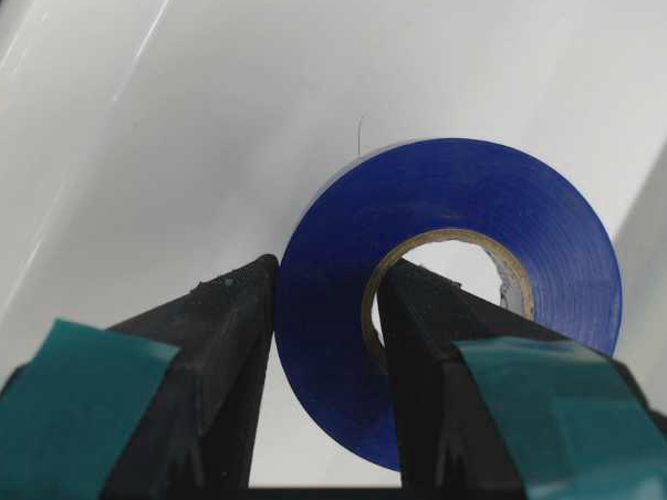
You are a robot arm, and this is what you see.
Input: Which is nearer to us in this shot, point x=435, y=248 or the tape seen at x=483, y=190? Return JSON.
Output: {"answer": "tape seen at x=483, y=190"}
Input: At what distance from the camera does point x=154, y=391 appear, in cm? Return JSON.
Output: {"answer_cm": 7.5}
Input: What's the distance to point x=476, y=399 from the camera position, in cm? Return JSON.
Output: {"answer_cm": 8.2}
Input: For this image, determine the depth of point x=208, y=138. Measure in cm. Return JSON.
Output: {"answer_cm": 21.6}
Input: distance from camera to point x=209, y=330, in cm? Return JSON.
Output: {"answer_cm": 10.0}
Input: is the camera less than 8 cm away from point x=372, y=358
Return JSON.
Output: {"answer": false}
